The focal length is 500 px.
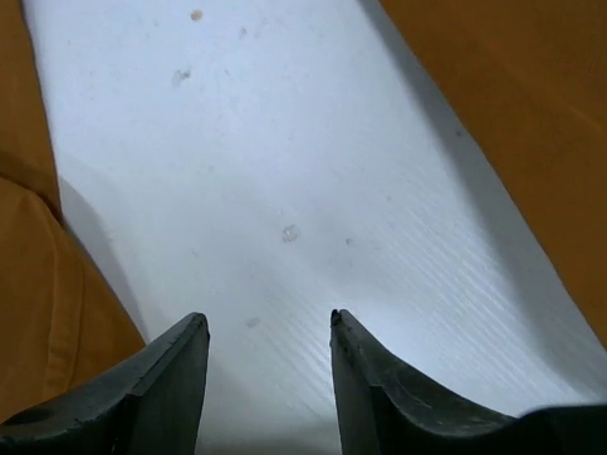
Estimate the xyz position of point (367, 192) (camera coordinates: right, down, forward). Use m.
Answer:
(0.027, -0.014, 0.214)

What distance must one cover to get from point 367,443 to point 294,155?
16.6 centimetres

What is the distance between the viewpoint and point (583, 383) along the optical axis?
0.195 metres

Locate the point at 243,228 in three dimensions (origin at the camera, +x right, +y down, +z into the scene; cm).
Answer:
(-2.8, 0.1, 23.0)

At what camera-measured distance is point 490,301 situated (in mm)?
203

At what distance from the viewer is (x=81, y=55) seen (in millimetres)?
248

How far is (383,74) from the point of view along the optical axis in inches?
8.21

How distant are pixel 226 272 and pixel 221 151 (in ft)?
0.185

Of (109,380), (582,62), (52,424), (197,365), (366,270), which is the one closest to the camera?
(52,424)

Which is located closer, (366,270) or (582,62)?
(582,62)

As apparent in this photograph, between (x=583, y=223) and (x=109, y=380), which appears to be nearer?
(x=109, y=380)

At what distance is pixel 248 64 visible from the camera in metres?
0.224

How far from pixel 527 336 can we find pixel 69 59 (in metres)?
0.249

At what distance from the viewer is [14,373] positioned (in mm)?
237

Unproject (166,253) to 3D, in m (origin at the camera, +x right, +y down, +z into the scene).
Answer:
(-0.068, 0.013, 0.243)

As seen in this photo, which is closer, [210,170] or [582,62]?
[582,62]

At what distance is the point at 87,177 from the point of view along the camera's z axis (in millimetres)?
252

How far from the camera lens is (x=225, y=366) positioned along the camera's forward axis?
238 mm

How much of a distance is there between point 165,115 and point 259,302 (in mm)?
100

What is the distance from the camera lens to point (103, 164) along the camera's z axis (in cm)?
24.9

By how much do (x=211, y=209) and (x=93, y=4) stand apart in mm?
117

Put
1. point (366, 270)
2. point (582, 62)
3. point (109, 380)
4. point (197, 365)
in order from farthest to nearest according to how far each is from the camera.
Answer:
1. point (366, 270)
2. point (582, 62)
3. point (197, 365)
4. point (109, 380)

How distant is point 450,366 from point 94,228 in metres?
0.185
